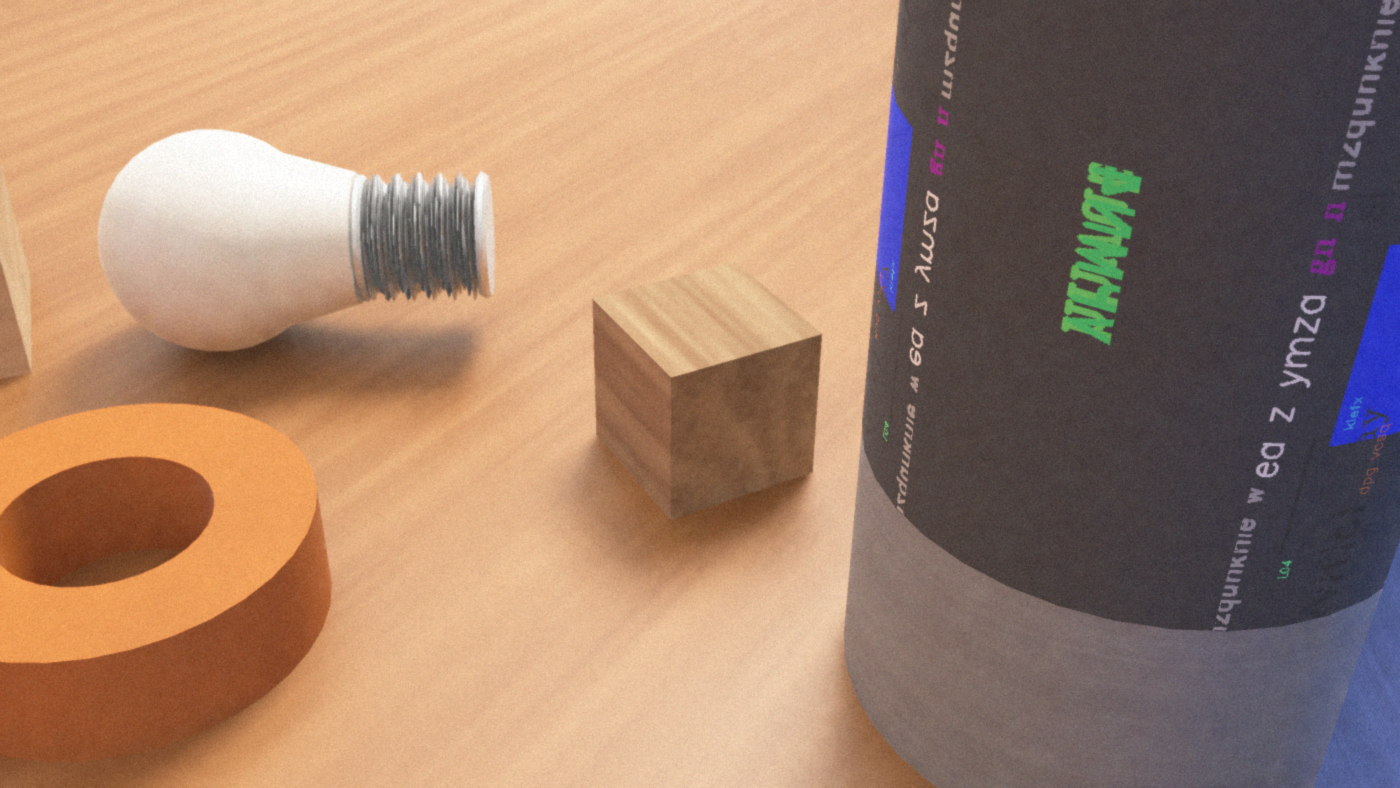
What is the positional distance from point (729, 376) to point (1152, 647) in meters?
0.091

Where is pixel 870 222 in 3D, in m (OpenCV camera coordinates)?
(0.040, -0.041, 0.354)

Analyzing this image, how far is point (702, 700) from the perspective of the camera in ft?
0.728

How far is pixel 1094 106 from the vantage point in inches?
5.85

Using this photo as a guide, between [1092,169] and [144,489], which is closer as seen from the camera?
[1092,169]

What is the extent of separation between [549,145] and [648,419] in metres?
0.154

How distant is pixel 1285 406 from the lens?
0.159 meters

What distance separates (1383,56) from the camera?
138 mm

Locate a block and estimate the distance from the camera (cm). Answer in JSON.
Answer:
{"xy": [705, 387], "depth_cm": 24.7}

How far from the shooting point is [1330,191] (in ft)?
0.478

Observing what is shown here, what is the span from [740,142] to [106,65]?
0.189 metres

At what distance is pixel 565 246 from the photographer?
0.342 meters

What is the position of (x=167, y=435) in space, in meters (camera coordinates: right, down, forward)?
(-0.087, 0.007, 0.244)

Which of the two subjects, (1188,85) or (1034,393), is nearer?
(1188,85)

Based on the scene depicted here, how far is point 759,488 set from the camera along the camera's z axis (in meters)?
0.265

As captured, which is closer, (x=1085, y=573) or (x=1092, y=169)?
(x=1092, y=169)

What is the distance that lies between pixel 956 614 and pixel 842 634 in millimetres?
45

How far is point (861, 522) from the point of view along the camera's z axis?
0.695ft
